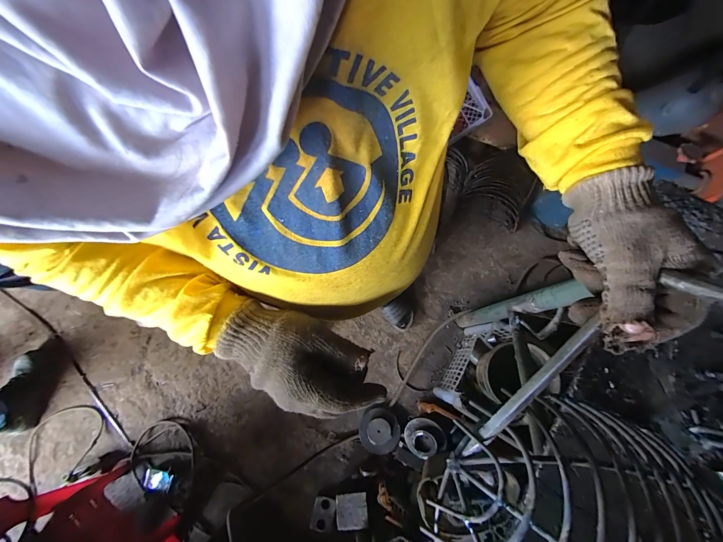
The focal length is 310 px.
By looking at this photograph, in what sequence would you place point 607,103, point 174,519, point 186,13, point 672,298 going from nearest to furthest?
1. point 186,13
2. point 672,298
3. point 607,103
4. point 174,519

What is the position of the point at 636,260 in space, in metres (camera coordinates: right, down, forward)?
(0.197, -0.008, 0.220)

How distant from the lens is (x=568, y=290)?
1.884ft

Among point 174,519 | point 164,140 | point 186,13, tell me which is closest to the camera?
point 186,13

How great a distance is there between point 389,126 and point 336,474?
117.2cm

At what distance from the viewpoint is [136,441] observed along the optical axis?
3.624 feet

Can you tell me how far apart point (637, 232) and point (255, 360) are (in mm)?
322

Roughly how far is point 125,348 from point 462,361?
4.247 feet

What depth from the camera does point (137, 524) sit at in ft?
3.080

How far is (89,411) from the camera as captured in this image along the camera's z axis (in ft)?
3.589

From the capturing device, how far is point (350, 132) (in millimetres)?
195

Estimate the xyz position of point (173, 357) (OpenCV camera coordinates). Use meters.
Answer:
(-0.727, 0.335, 1.181)

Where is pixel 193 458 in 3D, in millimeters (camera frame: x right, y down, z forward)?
(-589, 659, 1073)

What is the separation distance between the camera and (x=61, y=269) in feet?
0.848

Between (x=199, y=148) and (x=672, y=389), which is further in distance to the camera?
(x=672, y=389)

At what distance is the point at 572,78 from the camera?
258 mm

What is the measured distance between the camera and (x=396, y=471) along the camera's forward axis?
102.6 centimetres

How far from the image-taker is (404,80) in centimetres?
17.6

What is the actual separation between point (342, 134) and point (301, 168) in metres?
0.035

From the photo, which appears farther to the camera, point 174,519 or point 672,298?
point 174,519

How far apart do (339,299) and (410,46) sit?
19.8cm

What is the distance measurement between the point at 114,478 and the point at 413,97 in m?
1.425

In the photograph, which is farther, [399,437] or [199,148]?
[399,437]
